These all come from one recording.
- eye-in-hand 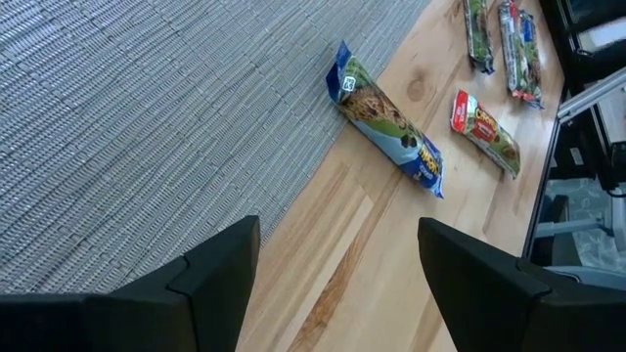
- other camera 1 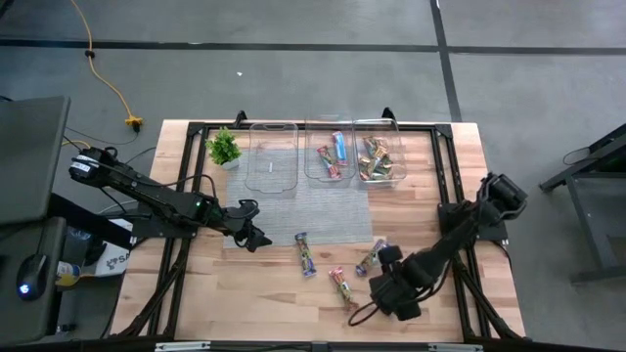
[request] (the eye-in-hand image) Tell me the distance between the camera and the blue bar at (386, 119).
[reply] 20.0 cm
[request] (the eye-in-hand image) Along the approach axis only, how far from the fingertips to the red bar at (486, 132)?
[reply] 19.5 cm
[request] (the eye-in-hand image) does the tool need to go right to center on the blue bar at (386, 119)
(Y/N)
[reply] Y
